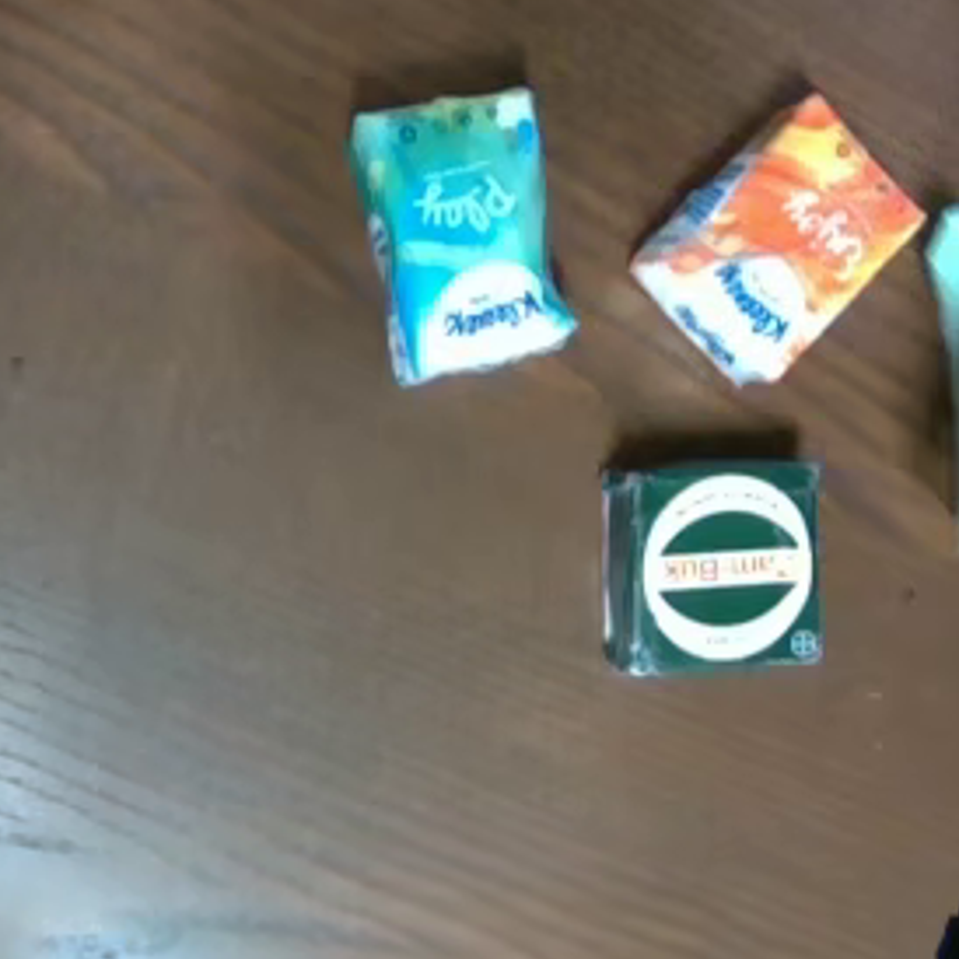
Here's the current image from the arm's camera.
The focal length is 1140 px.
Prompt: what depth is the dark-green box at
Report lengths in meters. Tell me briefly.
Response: The dark-green box sits about 0.341 m away.

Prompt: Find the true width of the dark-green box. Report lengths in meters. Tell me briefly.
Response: About 0.065 m, judging by the image.

